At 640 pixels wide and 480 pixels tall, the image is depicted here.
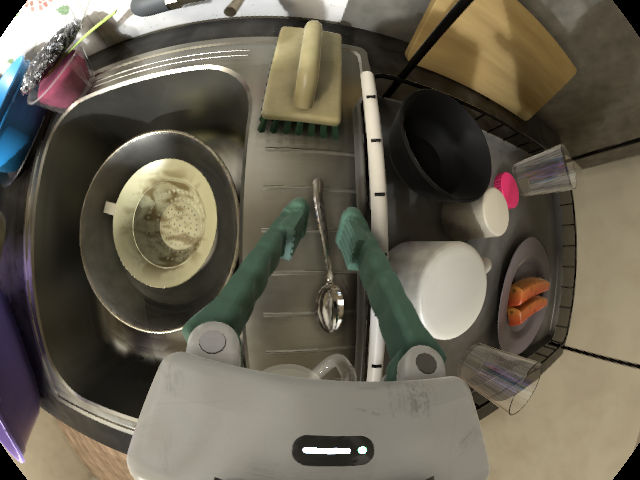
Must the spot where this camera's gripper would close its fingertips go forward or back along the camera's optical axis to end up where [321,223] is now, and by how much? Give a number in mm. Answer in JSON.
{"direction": "forward", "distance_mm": 20}

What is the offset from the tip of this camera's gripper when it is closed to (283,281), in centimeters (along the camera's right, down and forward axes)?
(-3.5, 5.1, 2.1)

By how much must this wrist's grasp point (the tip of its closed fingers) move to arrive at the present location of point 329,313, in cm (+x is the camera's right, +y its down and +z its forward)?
(0.6, 8.1, 2.4)

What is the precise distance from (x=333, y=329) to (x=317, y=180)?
0.135m

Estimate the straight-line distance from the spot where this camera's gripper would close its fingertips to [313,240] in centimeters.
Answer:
3.2

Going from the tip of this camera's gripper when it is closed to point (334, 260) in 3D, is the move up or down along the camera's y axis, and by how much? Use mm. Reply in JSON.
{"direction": "down", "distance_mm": 33}

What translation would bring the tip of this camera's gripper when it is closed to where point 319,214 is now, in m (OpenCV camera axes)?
(-0.003, -0.008, 0.022)

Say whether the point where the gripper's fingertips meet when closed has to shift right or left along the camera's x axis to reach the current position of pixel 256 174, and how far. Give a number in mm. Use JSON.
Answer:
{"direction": "left", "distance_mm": 60}

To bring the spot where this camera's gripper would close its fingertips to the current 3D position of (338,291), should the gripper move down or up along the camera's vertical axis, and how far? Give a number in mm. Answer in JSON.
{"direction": "down", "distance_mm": 60}

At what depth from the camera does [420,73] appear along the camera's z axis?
9.50 inches

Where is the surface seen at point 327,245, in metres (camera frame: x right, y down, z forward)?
(0.006, 0.005, 0.194)

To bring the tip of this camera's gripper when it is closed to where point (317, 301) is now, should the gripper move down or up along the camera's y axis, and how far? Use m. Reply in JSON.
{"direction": "down", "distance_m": 0.067}

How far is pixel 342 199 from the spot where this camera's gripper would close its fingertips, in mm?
45

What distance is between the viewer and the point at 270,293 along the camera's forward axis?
0.194m

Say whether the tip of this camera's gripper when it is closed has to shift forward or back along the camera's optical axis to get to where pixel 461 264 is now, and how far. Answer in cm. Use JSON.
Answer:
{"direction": "back", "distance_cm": 2.9}

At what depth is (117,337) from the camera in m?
0.294

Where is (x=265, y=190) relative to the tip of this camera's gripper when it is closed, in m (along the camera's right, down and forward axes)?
(-0.051, -0.030, 0.020)

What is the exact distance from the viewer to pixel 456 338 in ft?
0.744

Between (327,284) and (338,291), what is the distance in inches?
0.62
